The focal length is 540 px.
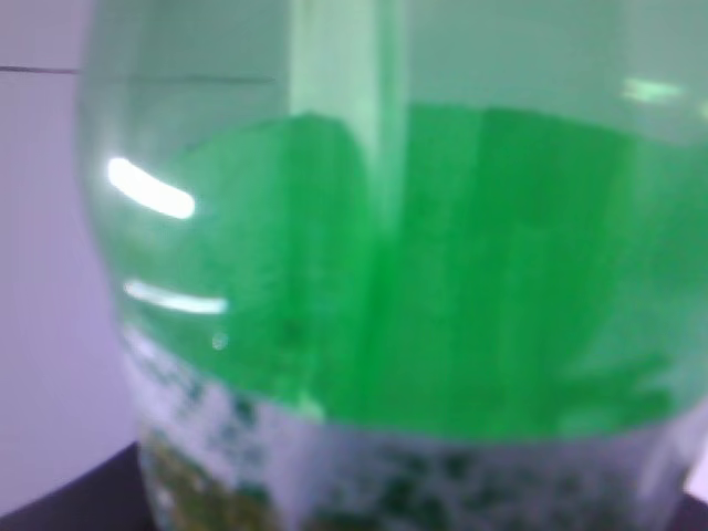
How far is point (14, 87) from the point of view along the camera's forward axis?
13.81 inches

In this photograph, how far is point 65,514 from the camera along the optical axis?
0.205ft

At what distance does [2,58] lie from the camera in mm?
343

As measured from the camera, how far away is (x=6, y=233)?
0.376 meters

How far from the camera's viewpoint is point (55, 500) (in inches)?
2.62
